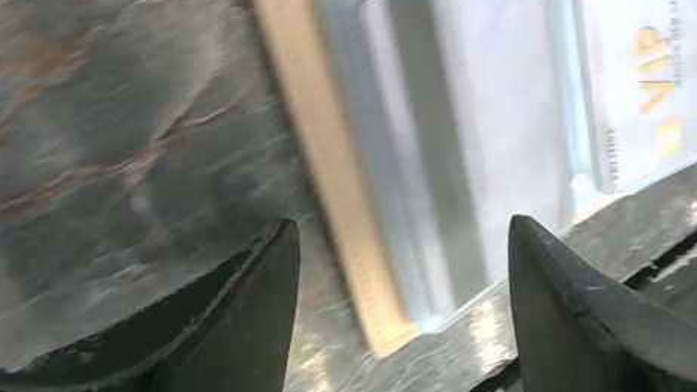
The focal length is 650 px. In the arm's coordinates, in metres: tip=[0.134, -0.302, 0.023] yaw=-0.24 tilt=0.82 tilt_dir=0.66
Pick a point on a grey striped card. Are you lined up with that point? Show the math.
Grey striped card: at (460, 105)
Going straight down, the gripper lands at: (369, 215)
Gap right in the image ~ 0.021 m
Gap up in the image ~ 0.026 m
Image right, in the arm's axes = (cos(yaw), sin(yaw)) = (cos(-0.24), sin(-0.24)) = (0.971, -0.238)
Image up, in the arm's axes = (-sin(yaw), cos(yaw)) = (0.238, 0.971)
Move = gap right * image right + gap up * image up = 0.021 * (0.971, -0.238) + 0.026 * (0.238, 0.971) = (0.027, 0.020) m
Goal = tip + move = (0.134, -0.302) + (0.027, 0.020) = (0.161, -0.282) m
Distance to move = sqrt(0.027**2 + 0.020**2) = 0.034 m
Lined up (within 0.02 m)? 0.034 >= 0.02, so no
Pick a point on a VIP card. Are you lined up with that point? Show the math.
VIP card: at (664, 45)
Going straight down, the gripper lands at: (369, 215)
Gap right in the image ~ 0.096 m
Gap up in the image ~ 0.036 m
Image right, in the arm's axes = (cos(yaw), sin(yaw)) = (cos(-0.24), sin(-0.24)) = (0.971, -0.238)
Image up, in the arm's axes = (-sin(yaw), cos(yaw)) = (0.238, 0.971)
Move = gap right * image right + gap up * image up = 0.096 * (0.971, -0.238) + 0.036 * (0.238, 0.971) = (0.102, 0.012) m
Goal = tip + move = (0.134, -0.302) + (0.102, 0.012) = (0.236, -0.290) m
Distance to move = sqrt(0.102**2 + 0.012**2) = 0.103 m
Lined up (within 0.02 m)? 0.103 >= 0.02, so no
